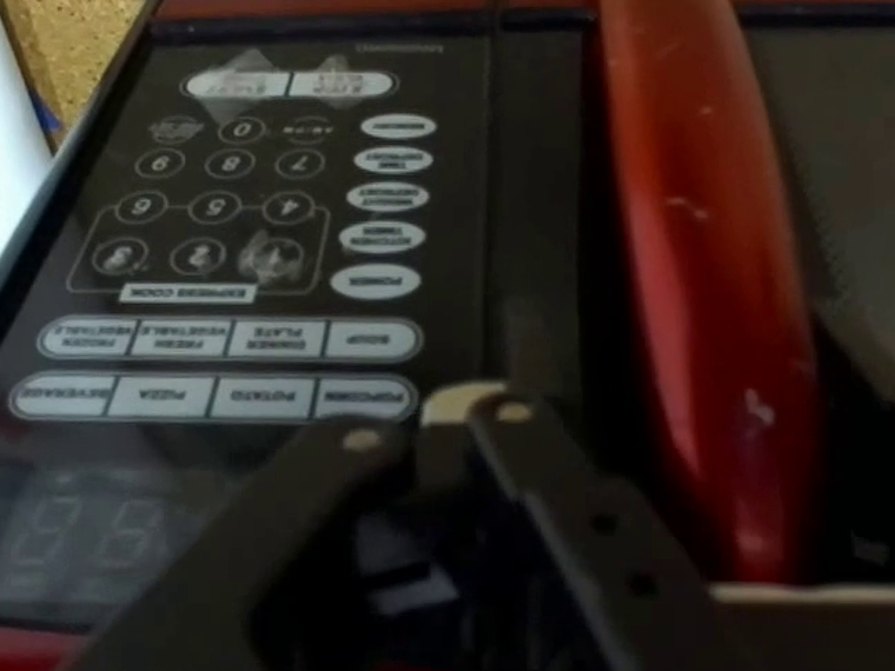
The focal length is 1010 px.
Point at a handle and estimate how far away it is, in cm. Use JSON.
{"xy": [696, 164], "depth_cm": 15.4}
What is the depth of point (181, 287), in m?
0.20
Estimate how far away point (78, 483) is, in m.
0.16
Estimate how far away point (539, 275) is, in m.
0.20
